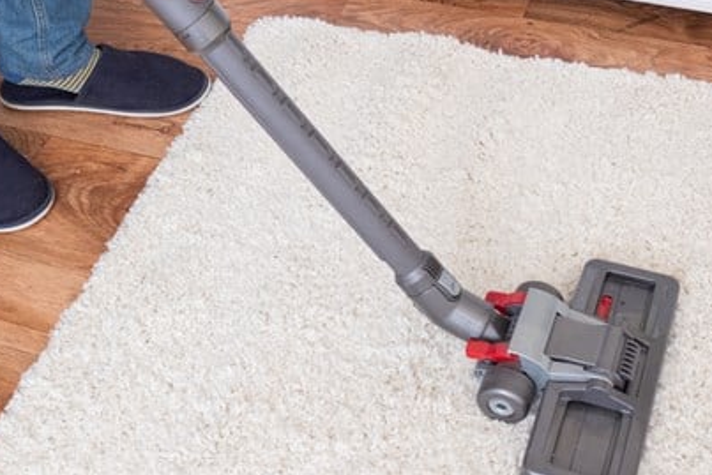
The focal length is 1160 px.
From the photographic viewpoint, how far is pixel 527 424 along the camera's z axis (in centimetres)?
108

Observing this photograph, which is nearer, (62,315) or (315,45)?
(62,315)

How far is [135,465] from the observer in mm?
1076

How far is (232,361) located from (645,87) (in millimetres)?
604

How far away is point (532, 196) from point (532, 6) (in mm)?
364

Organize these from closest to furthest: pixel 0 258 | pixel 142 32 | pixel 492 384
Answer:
pixel 492 384 < pixel 0 258 < pixel 142 32

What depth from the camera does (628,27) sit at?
4.86 feet

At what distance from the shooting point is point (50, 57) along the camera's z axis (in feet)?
4.47

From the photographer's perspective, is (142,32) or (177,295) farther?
(142,32)

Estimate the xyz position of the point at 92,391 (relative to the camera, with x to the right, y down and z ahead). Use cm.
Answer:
(-26, 15, 113)

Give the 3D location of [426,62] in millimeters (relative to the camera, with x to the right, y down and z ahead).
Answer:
(88, -217, 1434)

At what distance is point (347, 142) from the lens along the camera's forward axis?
134 cm

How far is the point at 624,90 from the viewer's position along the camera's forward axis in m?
1.38

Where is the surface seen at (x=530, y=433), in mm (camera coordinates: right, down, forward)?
(156, 175, 1038)

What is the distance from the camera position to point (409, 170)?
1.30 m

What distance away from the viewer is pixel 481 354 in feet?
3.42

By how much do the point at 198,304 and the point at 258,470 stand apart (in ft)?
0.68

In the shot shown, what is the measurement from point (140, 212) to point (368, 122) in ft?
0.94

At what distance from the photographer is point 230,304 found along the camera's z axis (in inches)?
47.0

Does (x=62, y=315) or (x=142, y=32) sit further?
(x=142, y=32)

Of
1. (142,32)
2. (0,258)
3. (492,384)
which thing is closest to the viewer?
(492,384)

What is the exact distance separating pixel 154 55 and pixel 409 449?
62cm

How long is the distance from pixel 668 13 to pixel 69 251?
814 millimetres
